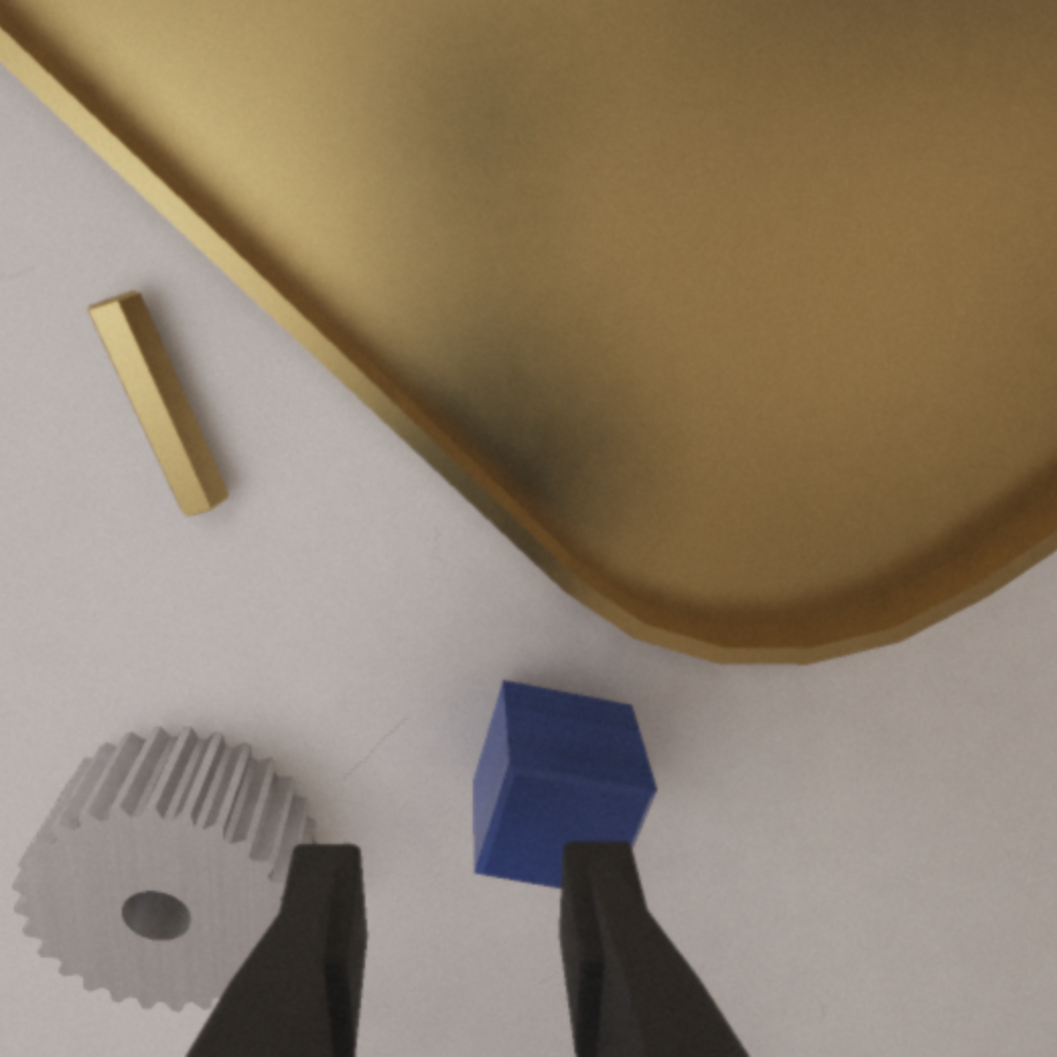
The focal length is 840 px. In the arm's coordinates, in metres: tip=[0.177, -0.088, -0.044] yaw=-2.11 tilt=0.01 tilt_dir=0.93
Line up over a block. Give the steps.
Block: at (556, 782)
Spot straight below the gripper: (462, 675)
Gap right in the picture ≈ 0.015 m
Gap up in the picture ≈ -0.003 m
Picture right, in the arm's axes = (cos(yaw), sin(yaw)) = (cos(-2.11), sin(-2.11)) = (-0.513, -0.858)
Picture up, in the arm's axes = (-sin(yaw), cos(yaw)) = (0.858, -0.513)
Move = gap right × picture right + gap up × picture up = 0.015 × (-0.513, -0.858) + (-0.003) × (0.858, -0.513) = (-0.010, -0.011) m
Goal = tip + move = (0.177, -0.088) + (-0.010, -0.011) = (0.167, -0.099) m
Distance to move = √((-0.010)² + (-0.011)²) = 0.015 m
Already lined up (within 0.02 m)? 0.015 < 0.02, so yes
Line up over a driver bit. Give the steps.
Driver bit: at (159, 400)
Spot straight below the gripper: (462, 675)
Gap right in the picture ≈ -0.042 m
Gap up in the picture ≈ 0.052 m
Picture right, in the arm's axes = (cos(yaw), sin(yaw)) = (cos(-2.11), sin(-2.11)) = (-0.513, -0.858)
Picture up, in the arm's axes = (-sin(yaw), cos(yaw)) = (0.858, -0.513)
Move = gap right × picture right + gap up × picture up = -0.042 × (-0.513, -0.858) + 0.052 × (0.858, -0.513) = (0.066, 0.009) m
Goal = tip + move = (0.177, -0.088) + (0.066, 0.009) = (0.243, -0.079) m
Distance to move = √(0.066² + 0.009²) = 0.067 m
Already lined up (within 0.02 m)? 0.067 ≥ 0.02, so no
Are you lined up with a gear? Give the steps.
Gear: at (169, 840)
Spot straight below the gripper: (462, 675)
Gap right in the picture ≈ -0.047 m
Gap up in the picture ≈ -0.017 m
Picture right, in the arm's axes = (cos(yaw), sin(yaw)) = (cos(-2.11), sin(-2.11)) = (-0.513, -0.858)
Picture up, in the arm's axes = (-sin(yaw), cos(yaw)) = (0.858, -0.513)
Move = gap right × picture right + gap up × picture up = -0.047 × (-0.513, -0.858) + (-0.017) × (0.858, -0.513) = (0.010, 0.049) m
Goal = tip + move = (0.177, -0.088) + (0.010, 0.049) = (0.187, -0.039) m
Distance to move = √(0.010² + 0.049²) = 0.050 m
Lined up (within 0.02 m)? 0.050 ≥ 0.02, so no
